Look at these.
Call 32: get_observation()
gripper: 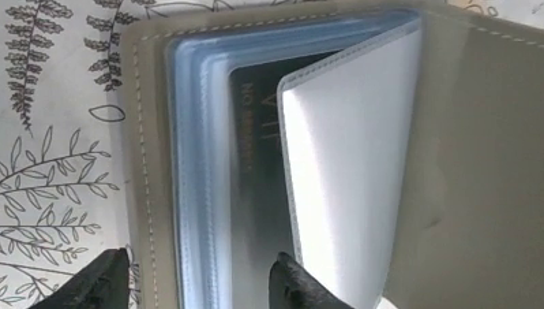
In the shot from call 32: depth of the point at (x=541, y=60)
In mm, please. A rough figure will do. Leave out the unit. 150
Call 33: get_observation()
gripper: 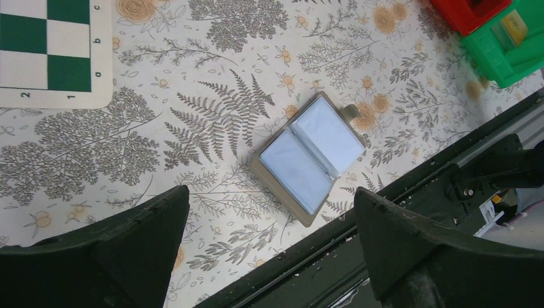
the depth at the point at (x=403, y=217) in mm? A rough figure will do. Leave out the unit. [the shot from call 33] 97
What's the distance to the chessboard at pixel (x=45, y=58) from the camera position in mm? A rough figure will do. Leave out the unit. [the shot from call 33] 273
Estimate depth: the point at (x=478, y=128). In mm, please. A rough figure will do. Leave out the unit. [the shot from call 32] 164
